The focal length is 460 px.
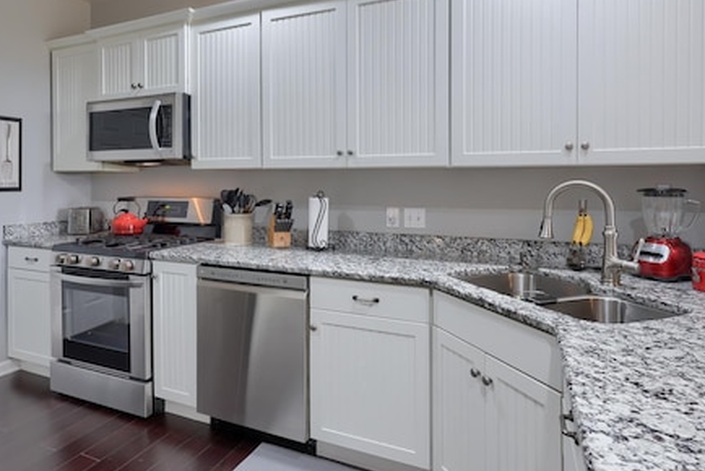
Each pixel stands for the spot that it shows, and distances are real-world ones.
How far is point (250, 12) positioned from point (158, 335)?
1.95m

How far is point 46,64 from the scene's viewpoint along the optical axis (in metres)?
3.15

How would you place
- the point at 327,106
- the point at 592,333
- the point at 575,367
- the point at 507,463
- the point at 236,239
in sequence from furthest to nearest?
the point at 236,239, the point at 327,106, the point at 507,463, the point at 592,333, the point at 575,367

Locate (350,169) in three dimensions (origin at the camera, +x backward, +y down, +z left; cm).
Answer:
(-273, -40, 2)

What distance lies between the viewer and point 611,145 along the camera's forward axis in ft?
6.55

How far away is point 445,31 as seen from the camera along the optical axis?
2169mm

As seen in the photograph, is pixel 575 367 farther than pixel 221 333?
No

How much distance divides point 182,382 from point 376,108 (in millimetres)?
1815

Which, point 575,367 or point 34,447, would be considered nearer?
point 575,367

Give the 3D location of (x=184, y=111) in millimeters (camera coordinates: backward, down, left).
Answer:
(-2748, -790, 1070)

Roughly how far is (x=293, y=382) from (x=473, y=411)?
0.86 m

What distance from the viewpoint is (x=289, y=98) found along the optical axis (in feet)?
8.28

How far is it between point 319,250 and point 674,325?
1688mm

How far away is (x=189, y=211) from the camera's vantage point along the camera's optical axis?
3.10m

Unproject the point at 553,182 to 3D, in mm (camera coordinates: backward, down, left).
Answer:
(-2370, -275, -992)

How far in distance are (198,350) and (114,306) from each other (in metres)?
0.64

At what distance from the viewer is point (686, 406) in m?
0.87

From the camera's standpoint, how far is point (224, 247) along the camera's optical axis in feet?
8.98

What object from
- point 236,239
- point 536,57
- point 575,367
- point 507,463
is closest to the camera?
point 575,367

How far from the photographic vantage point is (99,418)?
2583 mm

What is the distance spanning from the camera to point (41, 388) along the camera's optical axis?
2.89 m

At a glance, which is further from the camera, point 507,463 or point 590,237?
point 590,237

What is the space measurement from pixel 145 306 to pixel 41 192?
1529mm
